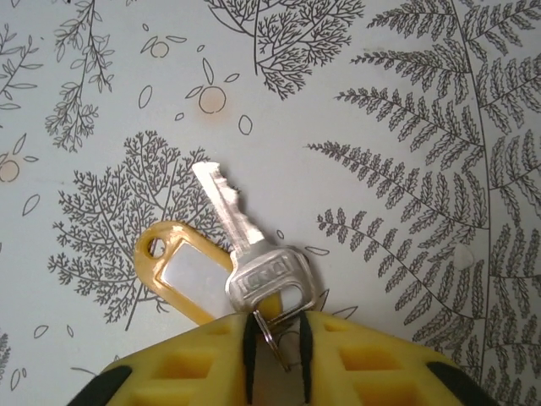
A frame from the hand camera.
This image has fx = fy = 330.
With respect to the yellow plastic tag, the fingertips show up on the right side of the frame.
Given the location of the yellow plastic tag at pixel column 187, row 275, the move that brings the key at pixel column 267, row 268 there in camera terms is 1.0 in left, 0.1 in down and 0.1 in forward.
